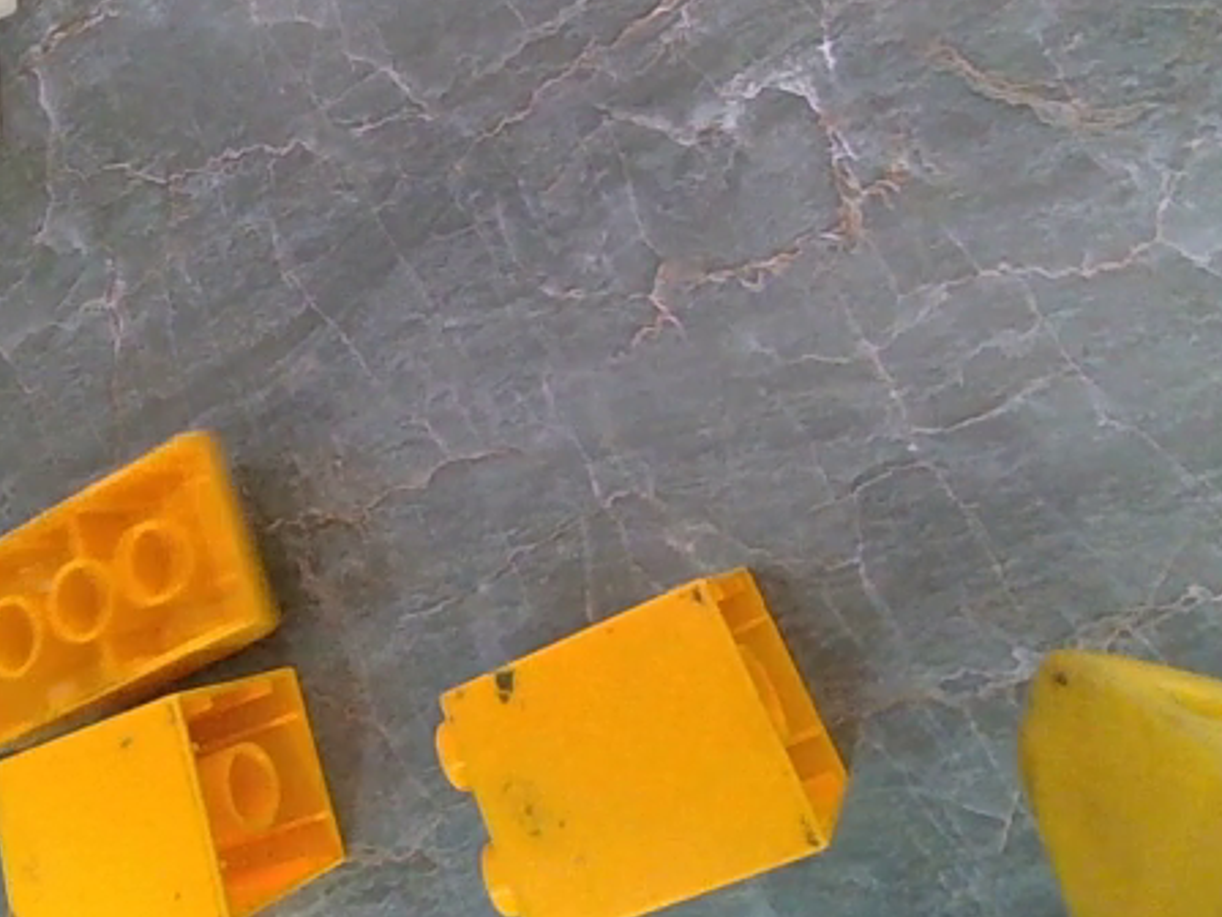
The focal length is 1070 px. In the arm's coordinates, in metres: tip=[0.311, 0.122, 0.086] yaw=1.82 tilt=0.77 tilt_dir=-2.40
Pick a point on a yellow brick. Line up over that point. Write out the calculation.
Yellow brick: at (650, 762)
Spot straight below the gripper: (623, 656)
Error right in the picture ≈ 0.003 m
Error up in the picture ≈ -0.012 m
Picture right, in the arm's axes = (cos(yaw), sin(yaw)) = (cos(1.82), sin(1.82)) = (-0.247, 0.969)
Picture up, in the arm's axes = (-sin(yaw), cos(yaw)) = (-0.969, -0.247)
Move = error right · picture right + error up · picture up = 0.003 · (-0.247, 0.969) + (-0.012) · (-0.969, -0.247) = (0.011, 0.006) m
New position = tip + move = (0.311, 0.122) + (0.011, 0.006) = (0.322, 0.128) m
Length of the move = √(0.011² + 0.006²) = 0.013 m
Already lined up (within 0.02 m)? 0.013 < 0.02, so yes
